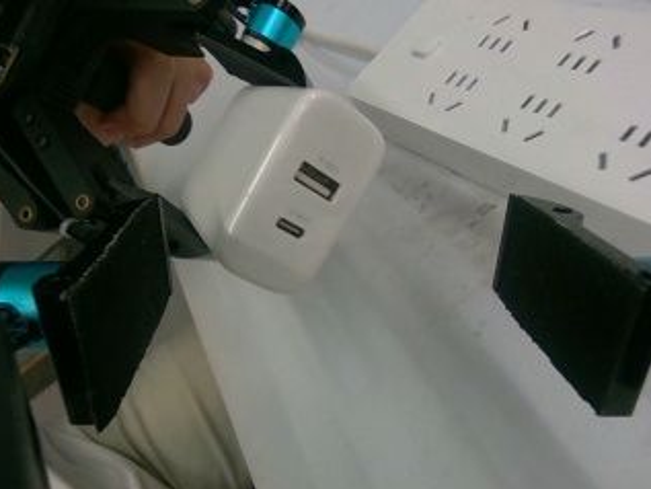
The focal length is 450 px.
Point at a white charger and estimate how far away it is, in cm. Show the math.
Position in the image: (284, 171)
Endpoints: (226, 268), (330, 93)
Size in the image = √((330 − 226)² + (268 − 93)²) = 204 px
Physical size ≈ 5.2 cm
Depth = focal length × physical size / size in the image = 450 × 5.2 / 204 = 11.5 cm
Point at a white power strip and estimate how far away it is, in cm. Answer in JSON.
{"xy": [561, 97], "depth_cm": 18.6}
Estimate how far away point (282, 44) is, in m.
0.135
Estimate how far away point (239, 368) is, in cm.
23.9
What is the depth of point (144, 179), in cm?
37.6
